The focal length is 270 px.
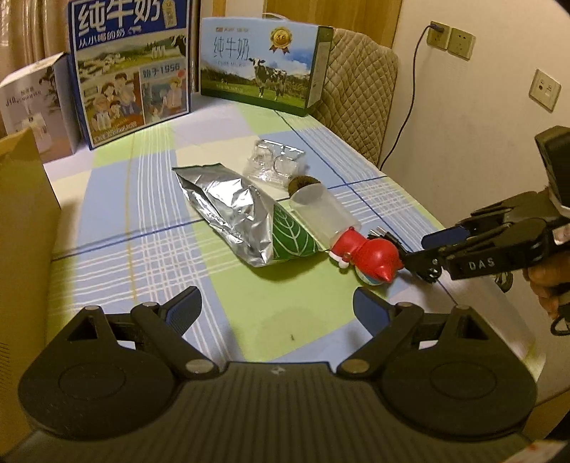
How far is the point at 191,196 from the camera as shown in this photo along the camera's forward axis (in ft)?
0.96

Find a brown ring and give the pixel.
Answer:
(303, 183)

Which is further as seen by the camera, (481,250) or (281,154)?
(281,154)

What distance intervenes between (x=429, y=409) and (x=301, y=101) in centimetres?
56.0

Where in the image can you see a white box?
(36, 103)

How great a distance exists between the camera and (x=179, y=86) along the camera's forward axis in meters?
0.44

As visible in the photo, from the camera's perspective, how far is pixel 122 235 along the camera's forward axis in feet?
0.87

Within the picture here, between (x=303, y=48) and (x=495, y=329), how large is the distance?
554 mm

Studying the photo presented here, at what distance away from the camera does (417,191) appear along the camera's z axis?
0.89 metres

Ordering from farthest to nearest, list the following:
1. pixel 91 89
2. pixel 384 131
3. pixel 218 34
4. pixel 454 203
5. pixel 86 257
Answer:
pixel 384 131
pixel 454 203
pixel 218 34
pixel 91 89
pixel 86 257

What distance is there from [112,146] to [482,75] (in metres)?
0.94

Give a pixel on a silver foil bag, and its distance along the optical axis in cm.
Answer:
[228, 210], 27.0 cm

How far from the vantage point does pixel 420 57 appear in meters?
0.67

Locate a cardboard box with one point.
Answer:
(25, 221)

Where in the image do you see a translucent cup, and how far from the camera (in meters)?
(324,214), 0.325 meters

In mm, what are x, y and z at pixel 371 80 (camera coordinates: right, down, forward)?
(307, -477, 743)

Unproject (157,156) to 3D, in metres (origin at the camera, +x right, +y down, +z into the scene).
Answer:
(-0.190, -0.109, 0.382)

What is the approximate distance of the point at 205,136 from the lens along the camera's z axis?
438 millimetres

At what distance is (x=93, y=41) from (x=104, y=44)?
21mm

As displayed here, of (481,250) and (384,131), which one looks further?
(384,131)

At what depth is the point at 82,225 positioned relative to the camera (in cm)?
26.5

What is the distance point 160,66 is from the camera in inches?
15.22
